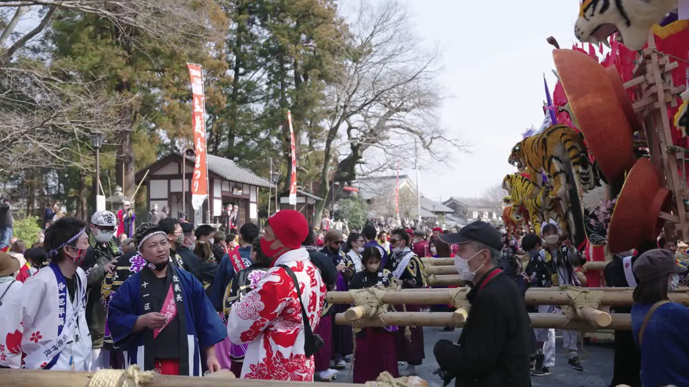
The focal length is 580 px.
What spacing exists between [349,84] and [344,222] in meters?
8.45

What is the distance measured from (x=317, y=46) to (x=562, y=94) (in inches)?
860

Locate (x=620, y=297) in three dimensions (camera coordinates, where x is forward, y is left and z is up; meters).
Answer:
(5.00, -2.39, -0.90)

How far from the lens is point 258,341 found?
11.9 feet

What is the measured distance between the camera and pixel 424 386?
7.50 ft

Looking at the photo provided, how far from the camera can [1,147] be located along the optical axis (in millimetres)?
14344

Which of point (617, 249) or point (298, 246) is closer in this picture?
point (298, 246)

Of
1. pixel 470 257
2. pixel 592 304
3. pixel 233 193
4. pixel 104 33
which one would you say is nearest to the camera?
pixel 470 257

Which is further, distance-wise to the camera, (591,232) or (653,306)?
(591,232)

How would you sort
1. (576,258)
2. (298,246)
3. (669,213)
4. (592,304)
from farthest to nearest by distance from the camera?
(576,258) > (669,213) > (592,304) > (298,246)

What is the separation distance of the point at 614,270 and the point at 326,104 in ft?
83.9

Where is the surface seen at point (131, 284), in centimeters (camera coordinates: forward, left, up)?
(393, 144, -62)

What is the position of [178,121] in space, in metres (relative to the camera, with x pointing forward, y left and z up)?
(25.11, 7.20, 3.12)

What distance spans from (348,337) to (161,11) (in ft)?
35.4

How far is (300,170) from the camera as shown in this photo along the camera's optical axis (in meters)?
33.5

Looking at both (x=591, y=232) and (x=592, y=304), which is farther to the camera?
(x=591, y=232)

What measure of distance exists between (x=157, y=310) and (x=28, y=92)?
48.6 ft

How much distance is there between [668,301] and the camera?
331cm

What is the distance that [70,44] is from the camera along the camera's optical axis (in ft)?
70.4

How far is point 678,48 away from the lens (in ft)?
21.7

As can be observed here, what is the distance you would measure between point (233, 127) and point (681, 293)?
2887cm

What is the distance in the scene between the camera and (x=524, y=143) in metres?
9.59

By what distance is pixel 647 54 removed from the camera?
21.3 ft
